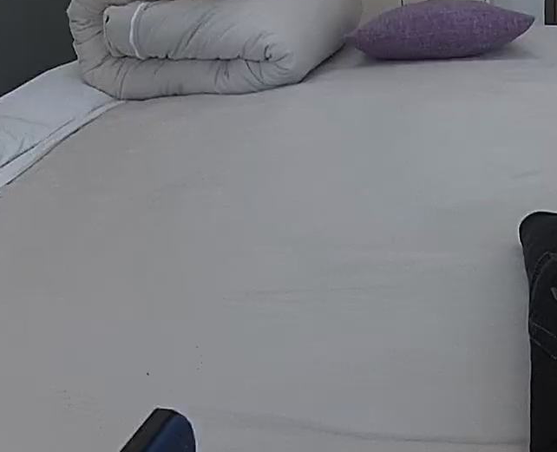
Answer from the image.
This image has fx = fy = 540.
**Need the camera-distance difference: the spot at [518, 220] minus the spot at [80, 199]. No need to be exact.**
-326 mm.

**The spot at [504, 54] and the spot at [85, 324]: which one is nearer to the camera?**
The spot at [85, 324].

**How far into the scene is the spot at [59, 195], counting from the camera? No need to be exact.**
865 mm.

